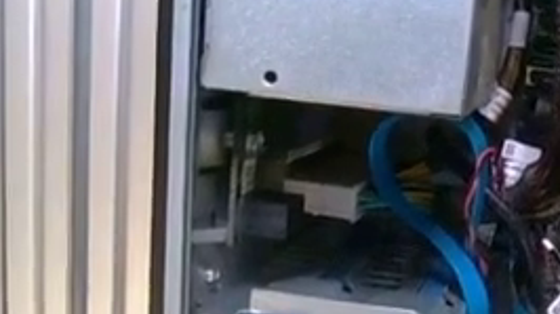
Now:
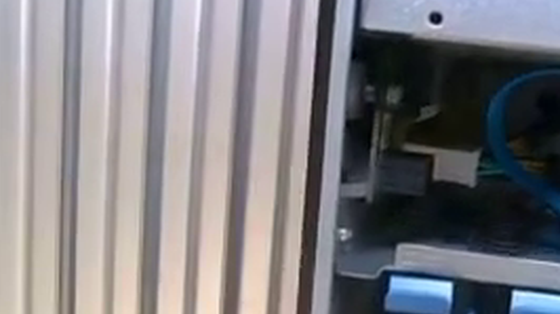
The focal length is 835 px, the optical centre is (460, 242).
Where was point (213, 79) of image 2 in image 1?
[133, 100]
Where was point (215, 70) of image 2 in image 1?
[135, 91]
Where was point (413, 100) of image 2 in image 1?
[279, 143]
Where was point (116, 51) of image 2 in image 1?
[39, 73]
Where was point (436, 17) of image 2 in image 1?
[271, 76]
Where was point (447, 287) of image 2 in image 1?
out of view
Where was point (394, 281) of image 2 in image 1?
out of view
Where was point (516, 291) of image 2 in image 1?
out of view
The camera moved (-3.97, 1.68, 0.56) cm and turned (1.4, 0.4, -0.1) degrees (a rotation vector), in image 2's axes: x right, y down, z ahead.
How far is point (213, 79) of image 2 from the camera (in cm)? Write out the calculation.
In image 1: (133, 100)
Lens distortion: small
Corrected for the turn = (133, 100) rotated by (-1.4, -0.4, 0.1) degrees = (128, 120)
Parallax in x = 128 - 213 = -85 px
Pixels from centre = 128 - 460 = -332 px
Depth = (focal length * move right - pixels from centre * move ahead) / parallax = (835 * (-3.97) - (-332) * 0.56) / (-85) = (-3314.95 - (-185.92)) / (-85) = -3129.03 / (-85) = 36.8 cm
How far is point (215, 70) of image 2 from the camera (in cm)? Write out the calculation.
In image 1: (135, 91)
Lens distortion: small
Corrected for the turn = (135, 91) rotated by (-1.4, -0.4, 0.1) degrees = (130, 111)
Parallax in x = 130 - 215 = -85 px
Pixels from centre = 130 - 460 = -330 px
Depth = (focal length * move right - pixels from centre * move ahead) / parallax = (835 * (-3.97) - (-330) * 0.56) / (-85) = (-3314.95 - (-184.8)) / (-85) = -3130.15 / (-85) = 36.8 cm
